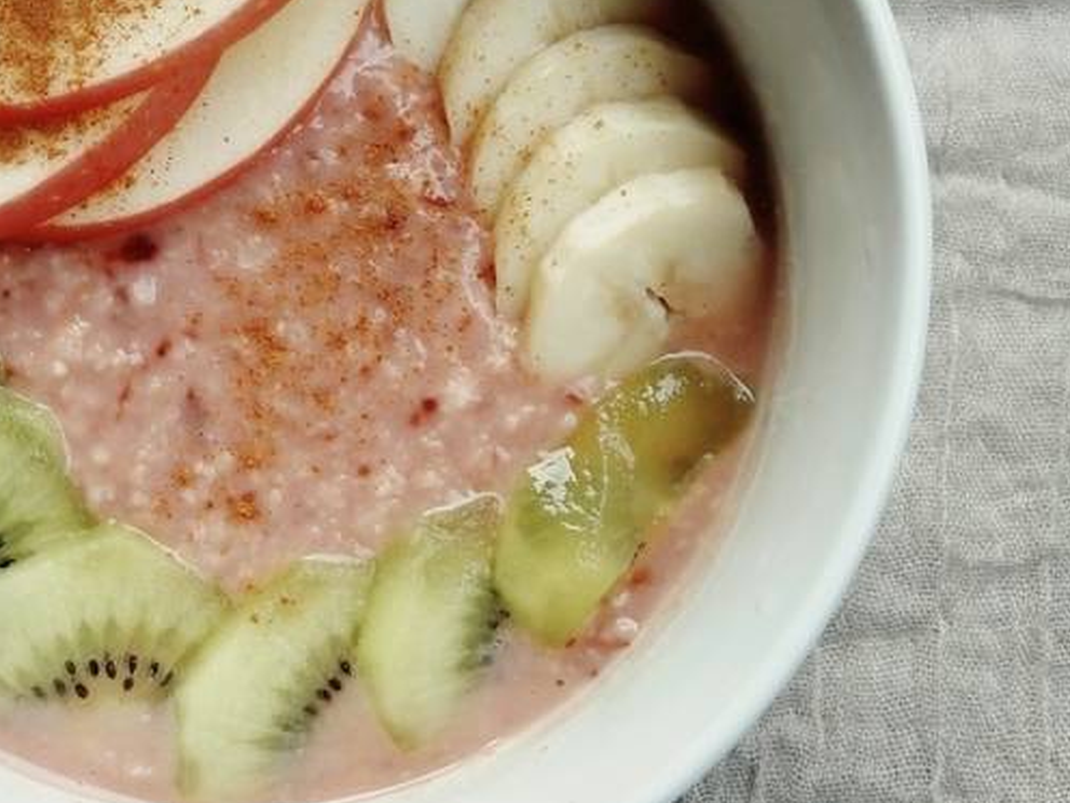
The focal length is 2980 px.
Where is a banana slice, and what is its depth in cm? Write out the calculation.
Pixel: (572, 96)
Edges: (469, 156), (669, 42)
Apparent span = √((669 - 469)² + (156 - 42)²) = 230 px
True span ≈ 2.7 cm
Depth = focal length × true span / apparent span = 2980 × 2.7 / 230 = 35.0 cm
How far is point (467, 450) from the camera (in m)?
0.357
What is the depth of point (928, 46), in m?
0.384
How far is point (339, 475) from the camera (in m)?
0.358
